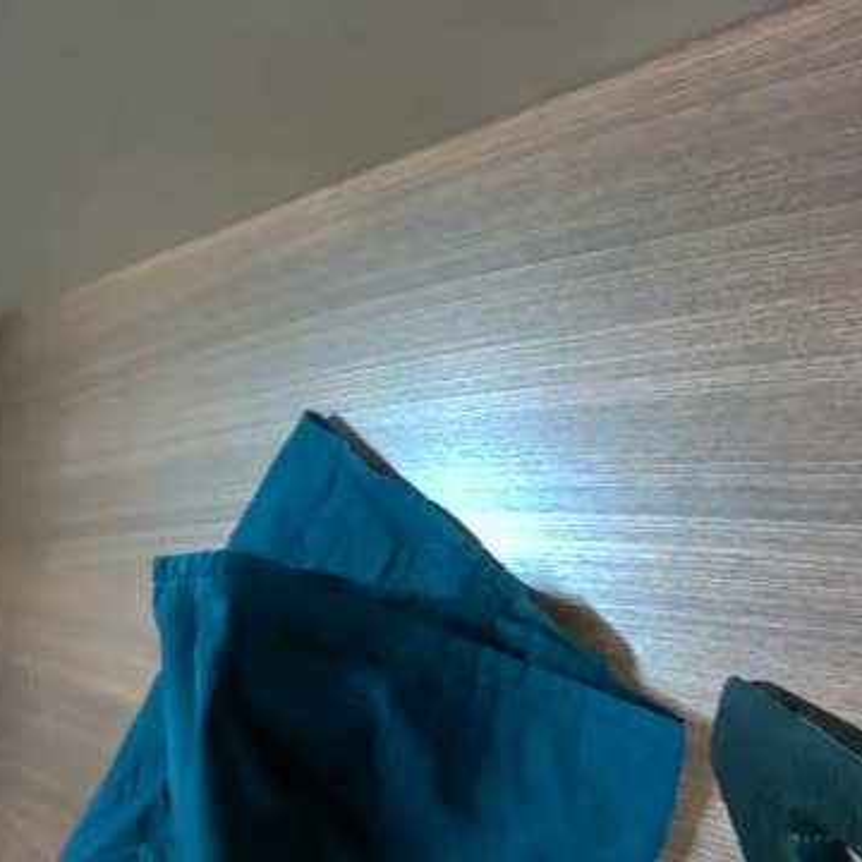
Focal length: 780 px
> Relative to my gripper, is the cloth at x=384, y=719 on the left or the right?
right
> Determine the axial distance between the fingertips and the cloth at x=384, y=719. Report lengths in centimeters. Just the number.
22.4
